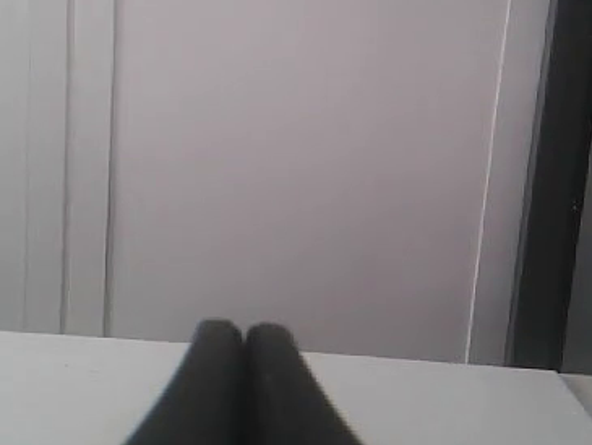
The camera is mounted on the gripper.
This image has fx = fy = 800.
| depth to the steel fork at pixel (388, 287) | Steel fork not visible. |
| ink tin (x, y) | Not in the image. |
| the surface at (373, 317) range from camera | 96 centimeters. |
